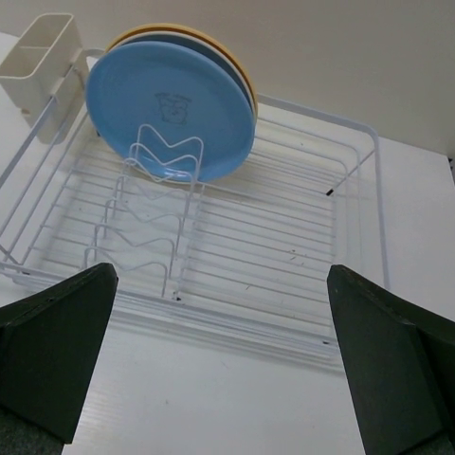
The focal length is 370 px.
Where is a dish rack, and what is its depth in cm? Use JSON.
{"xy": [223, 260], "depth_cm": 48.1}
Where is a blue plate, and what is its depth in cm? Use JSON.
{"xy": [164, 85], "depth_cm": 41.4}
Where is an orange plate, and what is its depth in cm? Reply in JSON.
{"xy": [152, 27], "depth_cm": 38.2}
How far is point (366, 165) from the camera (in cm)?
63.4
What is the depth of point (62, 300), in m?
0.108
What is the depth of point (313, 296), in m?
0.482
